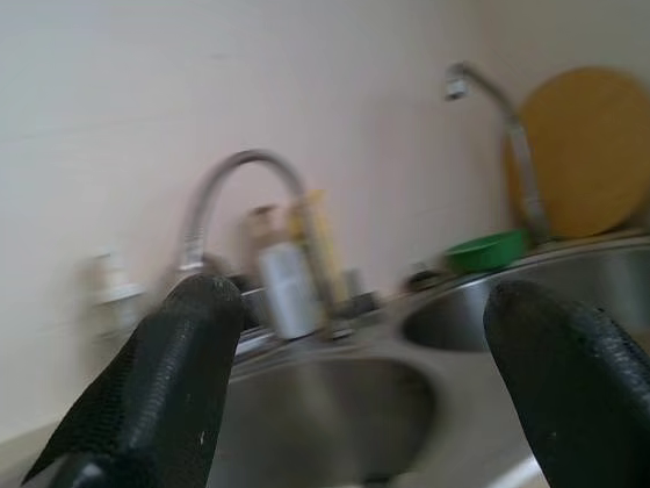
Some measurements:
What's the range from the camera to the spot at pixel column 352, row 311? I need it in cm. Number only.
74.6

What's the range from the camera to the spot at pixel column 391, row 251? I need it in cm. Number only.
84.4

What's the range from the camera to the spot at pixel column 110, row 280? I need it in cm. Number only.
59.1

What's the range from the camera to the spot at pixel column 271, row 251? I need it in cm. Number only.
67.9

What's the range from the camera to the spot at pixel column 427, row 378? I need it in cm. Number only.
42.3

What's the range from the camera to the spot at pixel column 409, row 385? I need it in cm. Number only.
46.0

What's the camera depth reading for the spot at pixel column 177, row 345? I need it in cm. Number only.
7.0

